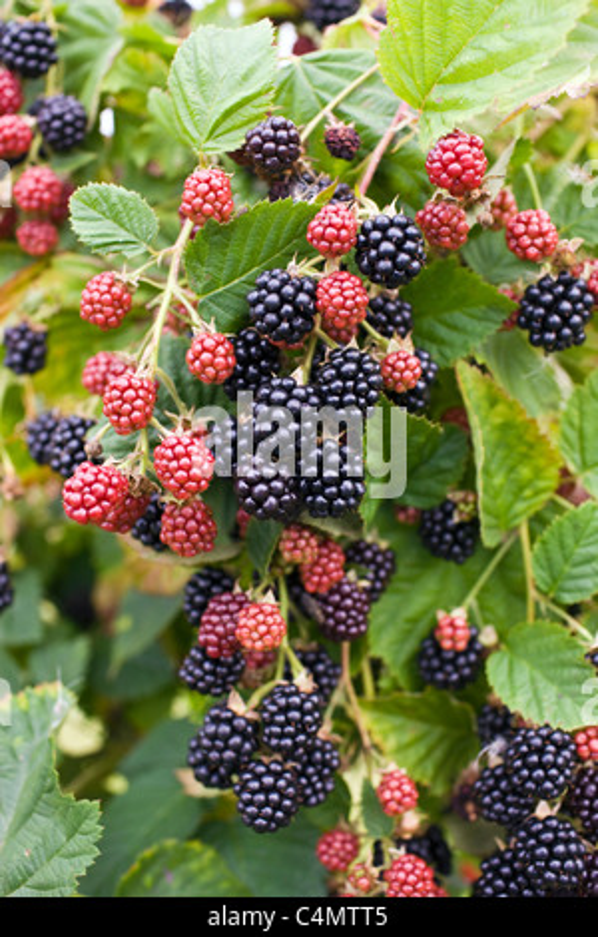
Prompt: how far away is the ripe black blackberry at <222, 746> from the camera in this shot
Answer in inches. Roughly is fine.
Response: 17 inches

